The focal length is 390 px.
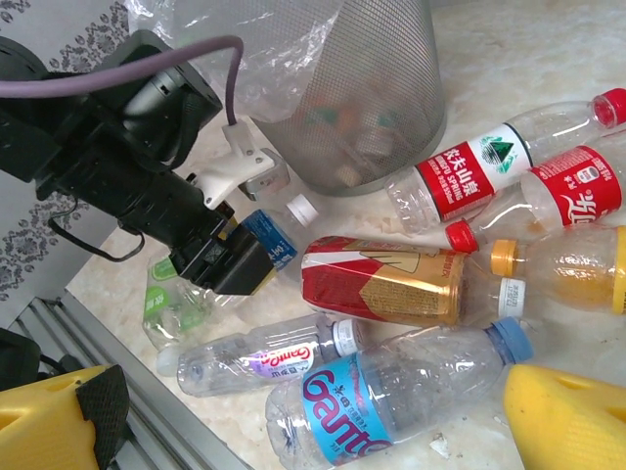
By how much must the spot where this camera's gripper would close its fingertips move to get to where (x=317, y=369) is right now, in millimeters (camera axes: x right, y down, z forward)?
(3, 64, 200)

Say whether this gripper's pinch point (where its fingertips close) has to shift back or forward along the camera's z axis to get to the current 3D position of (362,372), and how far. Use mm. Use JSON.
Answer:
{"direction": "forward", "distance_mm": 178}

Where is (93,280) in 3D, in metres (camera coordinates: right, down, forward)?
(-0.365, 0.069, 0.633)

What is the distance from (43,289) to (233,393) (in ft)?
1.716

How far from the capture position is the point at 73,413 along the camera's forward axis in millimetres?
75

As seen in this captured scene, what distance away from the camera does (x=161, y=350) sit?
41.6 cm

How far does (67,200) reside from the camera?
2.256ft

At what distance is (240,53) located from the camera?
29.7 cm

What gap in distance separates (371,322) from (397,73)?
237mm

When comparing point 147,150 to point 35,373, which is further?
point 35,373

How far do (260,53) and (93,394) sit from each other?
291mm

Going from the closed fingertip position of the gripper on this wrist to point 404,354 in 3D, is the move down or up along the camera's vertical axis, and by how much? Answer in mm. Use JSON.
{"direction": "down", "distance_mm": 50}

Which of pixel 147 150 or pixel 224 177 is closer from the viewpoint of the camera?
pixel 147 150

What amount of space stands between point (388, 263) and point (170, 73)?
20.8 cm

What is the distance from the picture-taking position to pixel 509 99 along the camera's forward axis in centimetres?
45.0

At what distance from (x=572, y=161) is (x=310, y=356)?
10.33 inches

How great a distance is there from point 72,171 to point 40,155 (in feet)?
0.071

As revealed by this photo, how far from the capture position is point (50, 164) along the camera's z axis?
24.5 cm

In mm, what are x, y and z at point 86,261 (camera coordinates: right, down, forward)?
(-438, 44, 738)

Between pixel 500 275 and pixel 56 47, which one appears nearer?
pixel 500 275

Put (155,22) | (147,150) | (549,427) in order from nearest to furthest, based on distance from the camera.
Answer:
1. (549,427)
2. (147,150)
3. (155,22)

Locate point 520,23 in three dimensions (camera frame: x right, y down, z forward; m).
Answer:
(0.283, -0.295, 0.519)

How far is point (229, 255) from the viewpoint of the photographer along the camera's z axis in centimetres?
32.9

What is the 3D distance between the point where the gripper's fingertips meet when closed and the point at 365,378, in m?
0.189

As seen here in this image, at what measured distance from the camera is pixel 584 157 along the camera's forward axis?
298 mm

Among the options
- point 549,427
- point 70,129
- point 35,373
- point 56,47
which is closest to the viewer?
point 549,427

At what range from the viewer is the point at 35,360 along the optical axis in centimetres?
40.8
